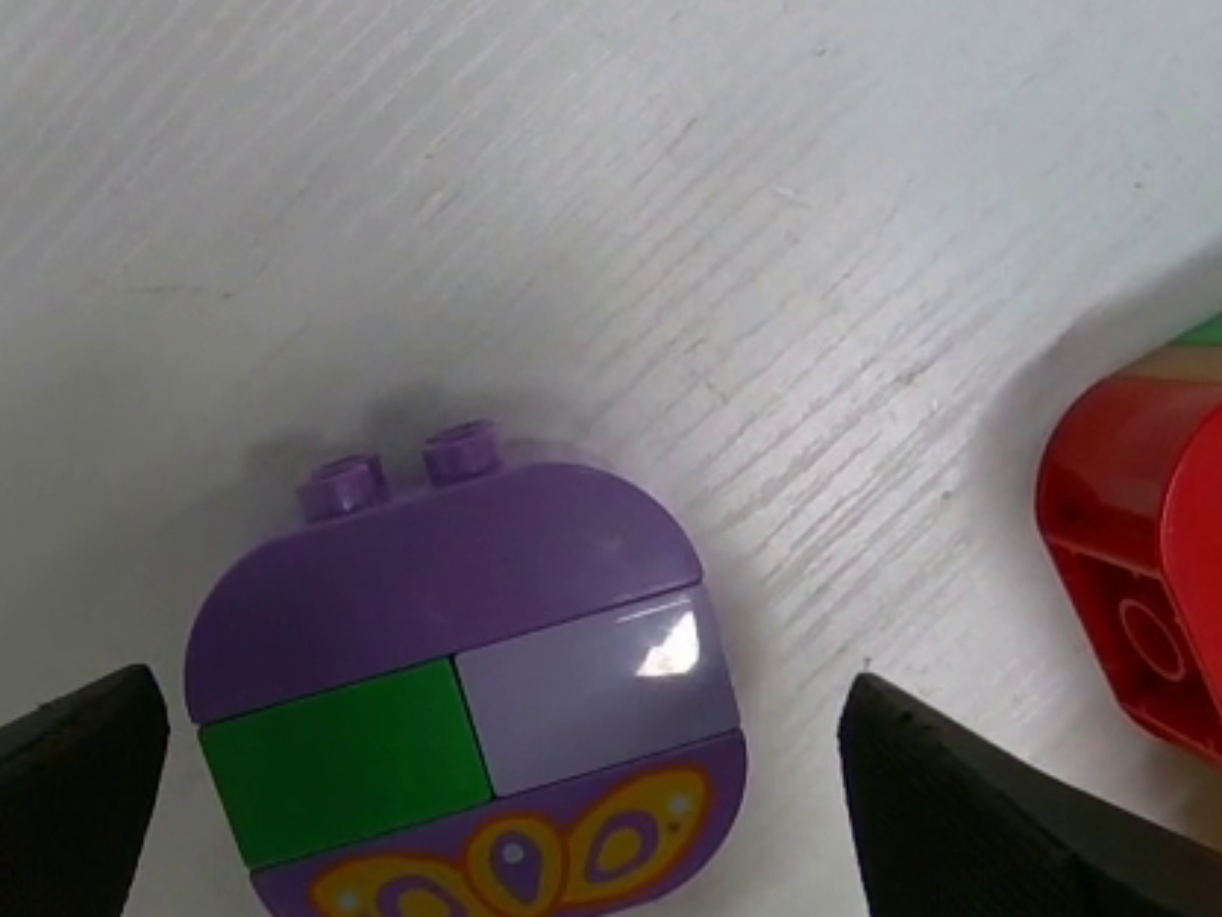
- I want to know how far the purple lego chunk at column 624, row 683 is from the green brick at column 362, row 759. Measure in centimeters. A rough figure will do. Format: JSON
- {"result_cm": 3}
